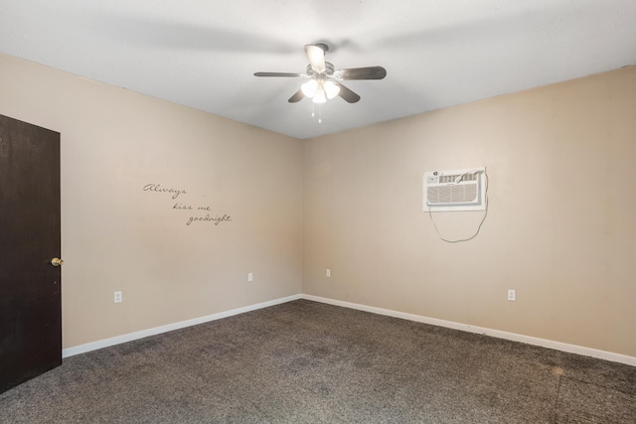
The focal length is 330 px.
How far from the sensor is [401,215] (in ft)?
13.5

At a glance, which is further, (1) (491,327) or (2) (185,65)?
(1) (491,327)

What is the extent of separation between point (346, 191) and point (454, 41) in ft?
8.31

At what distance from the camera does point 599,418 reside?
6.51 feet

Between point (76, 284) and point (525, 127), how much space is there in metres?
4.51

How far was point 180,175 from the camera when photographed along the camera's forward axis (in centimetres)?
371

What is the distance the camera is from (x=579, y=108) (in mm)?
2986

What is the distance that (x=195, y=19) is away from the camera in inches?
85.9

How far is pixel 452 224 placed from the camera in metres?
3.69

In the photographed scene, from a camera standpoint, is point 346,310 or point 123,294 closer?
point 123,294

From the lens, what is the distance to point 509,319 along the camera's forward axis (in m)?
3.31

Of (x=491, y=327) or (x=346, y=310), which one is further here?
(x=346, y=310)

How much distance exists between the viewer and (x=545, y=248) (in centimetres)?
314

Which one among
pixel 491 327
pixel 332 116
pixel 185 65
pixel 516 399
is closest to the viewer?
pixel 516 399

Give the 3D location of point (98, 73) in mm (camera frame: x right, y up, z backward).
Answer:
(-1981, 1249, -2943)

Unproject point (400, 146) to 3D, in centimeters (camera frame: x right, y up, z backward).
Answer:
(105, 83, -414)

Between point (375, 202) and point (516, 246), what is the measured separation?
171cm

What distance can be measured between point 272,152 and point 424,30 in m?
2.87

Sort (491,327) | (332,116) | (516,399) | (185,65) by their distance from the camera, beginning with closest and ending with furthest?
(516,399) < (185,65) < (491,327) < (332,116)

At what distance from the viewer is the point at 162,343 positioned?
319 cm

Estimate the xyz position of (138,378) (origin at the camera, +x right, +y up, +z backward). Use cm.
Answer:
(-135, -126, -246)

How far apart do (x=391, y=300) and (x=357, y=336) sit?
3.11 ft

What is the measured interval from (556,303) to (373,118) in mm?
2792
